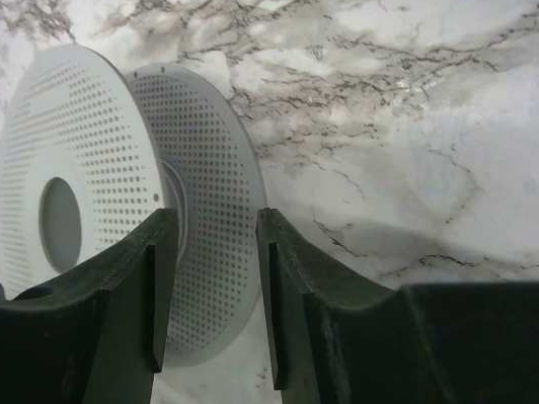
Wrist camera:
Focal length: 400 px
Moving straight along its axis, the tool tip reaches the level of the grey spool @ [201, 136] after 8.5 cm.
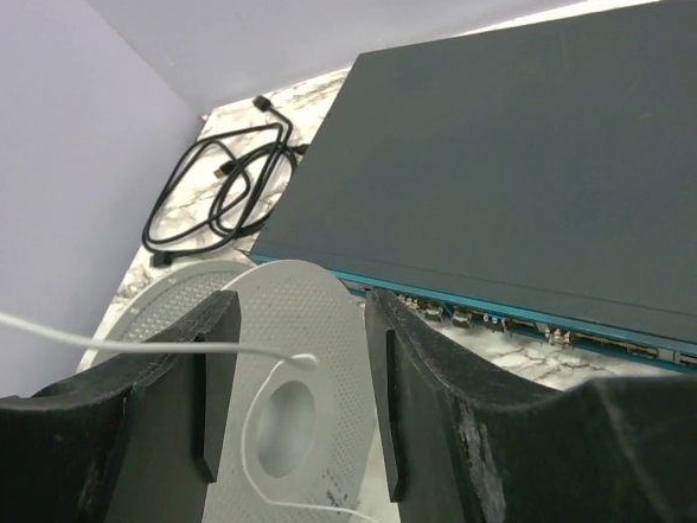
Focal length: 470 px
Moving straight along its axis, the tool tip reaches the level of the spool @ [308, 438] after 1.3 cm.
